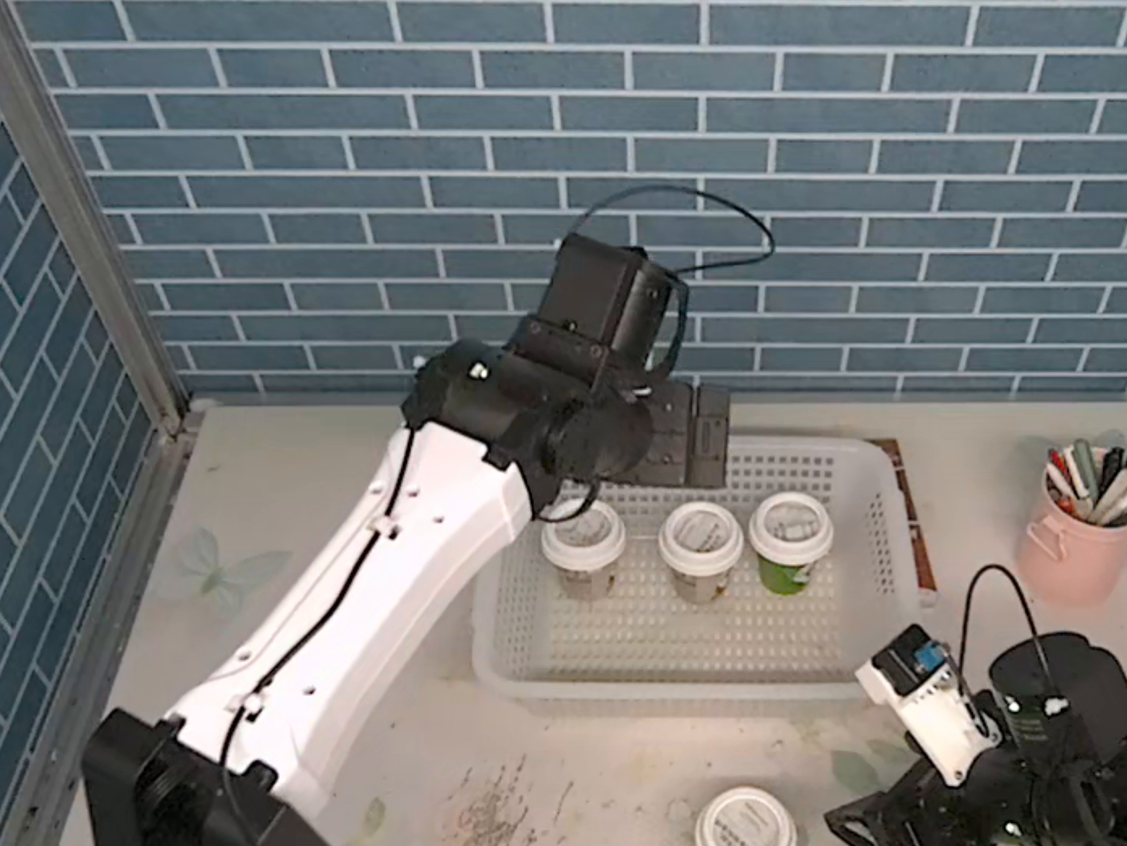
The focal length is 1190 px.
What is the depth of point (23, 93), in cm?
97.1
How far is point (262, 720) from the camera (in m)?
0.478
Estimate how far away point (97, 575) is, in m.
1.142
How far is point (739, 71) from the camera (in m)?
0.986
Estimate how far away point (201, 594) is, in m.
1.078
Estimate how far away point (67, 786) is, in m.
0.978
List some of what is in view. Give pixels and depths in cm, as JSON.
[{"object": "yogurt cup", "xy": [742, 840], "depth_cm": 86.3}, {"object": "pens in holder", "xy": [1103, 484], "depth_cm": 103.9}, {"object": "red chopsticks packet", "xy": [924, 557], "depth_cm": 109.7}, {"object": "pink pen holder cup", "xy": [1074, 554], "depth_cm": 101.4}]
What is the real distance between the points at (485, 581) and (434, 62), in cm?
42.8
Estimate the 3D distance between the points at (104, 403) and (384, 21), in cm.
47.9
